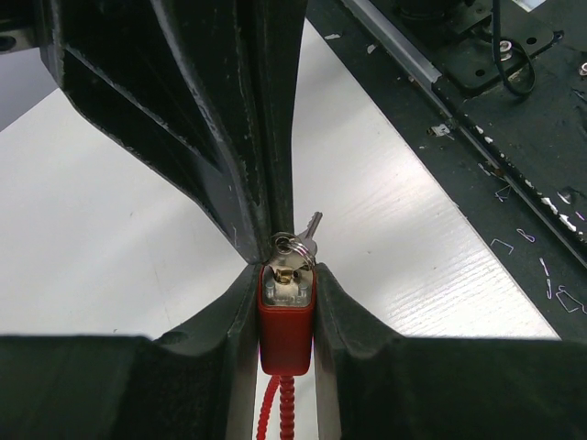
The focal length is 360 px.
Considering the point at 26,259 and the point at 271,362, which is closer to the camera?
the point at 271,362

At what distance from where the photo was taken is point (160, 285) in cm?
30.8

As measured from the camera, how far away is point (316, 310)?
0.112 m

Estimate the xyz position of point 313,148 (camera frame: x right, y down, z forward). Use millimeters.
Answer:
(15, -64, 299)

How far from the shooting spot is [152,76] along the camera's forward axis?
0.087 metres

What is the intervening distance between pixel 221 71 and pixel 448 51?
10.34 inches

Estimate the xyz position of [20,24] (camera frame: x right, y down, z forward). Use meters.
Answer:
(-0.067, -0.049, 0.086)

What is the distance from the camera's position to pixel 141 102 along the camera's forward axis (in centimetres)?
8.8

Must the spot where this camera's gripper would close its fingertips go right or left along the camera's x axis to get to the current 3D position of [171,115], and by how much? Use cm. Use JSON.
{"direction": "left", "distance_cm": 2.7}

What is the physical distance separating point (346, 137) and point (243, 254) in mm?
200

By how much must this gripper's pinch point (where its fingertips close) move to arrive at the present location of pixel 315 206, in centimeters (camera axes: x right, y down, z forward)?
(1.9, -3.3, 13.2)

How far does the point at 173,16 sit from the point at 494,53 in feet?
0.877

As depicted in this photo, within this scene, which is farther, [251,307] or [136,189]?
[136,189]

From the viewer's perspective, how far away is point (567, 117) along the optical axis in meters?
0.232

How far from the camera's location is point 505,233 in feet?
0.788

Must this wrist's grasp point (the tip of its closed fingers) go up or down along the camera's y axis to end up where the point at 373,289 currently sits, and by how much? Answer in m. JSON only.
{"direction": "down", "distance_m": 0.025}

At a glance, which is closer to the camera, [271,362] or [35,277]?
[271,362]

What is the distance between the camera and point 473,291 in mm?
222

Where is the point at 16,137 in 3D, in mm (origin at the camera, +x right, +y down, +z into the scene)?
(-380, -119, 478)

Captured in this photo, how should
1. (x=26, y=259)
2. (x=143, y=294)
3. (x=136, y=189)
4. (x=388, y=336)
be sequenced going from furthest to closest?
1. (x=26, y=259)
2. (x=136, y=189)
3. (x=143, y=294)
4. (x=388, y=336)

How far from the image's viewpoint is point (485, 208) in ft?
0.820

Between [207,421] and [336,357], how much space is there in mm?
26

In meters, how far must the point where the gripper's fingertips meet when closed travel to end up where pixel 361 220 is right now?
0.127

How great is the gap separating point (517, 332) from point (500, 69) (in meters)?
0.181

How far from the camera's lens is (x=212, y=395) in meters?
0.055

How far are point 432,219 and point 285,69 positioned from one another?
0.187 meters

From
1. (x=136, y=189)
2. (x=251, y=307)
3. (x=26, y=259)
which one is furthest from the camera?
(x=26, y=259)
